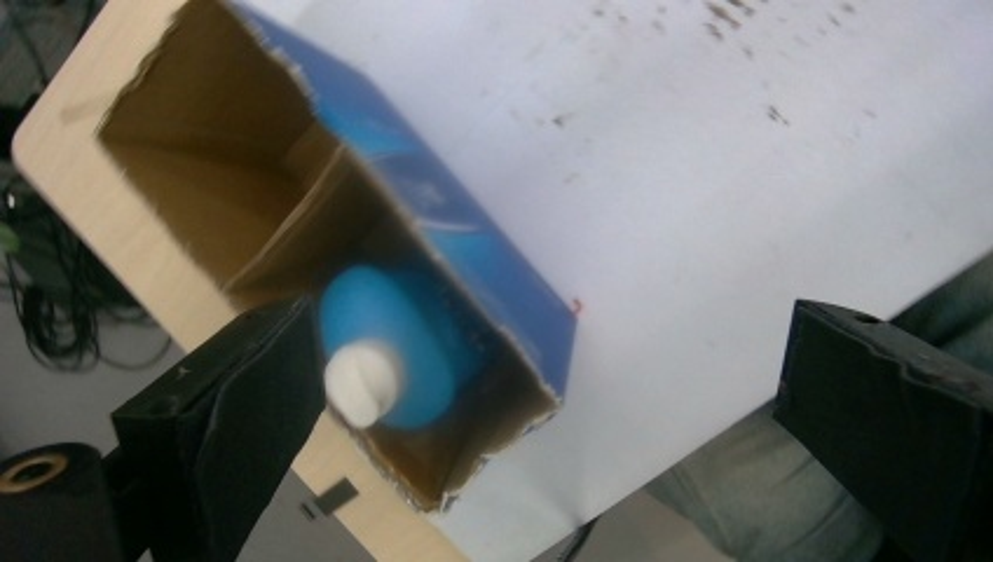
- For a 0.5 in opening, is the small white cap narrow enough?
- no
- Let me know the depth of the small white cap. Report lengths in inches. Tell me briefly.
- Roughly 7.9 in from the viewpoint.
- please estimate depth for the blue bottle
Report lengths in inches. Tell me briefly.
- Around 8.8 in.
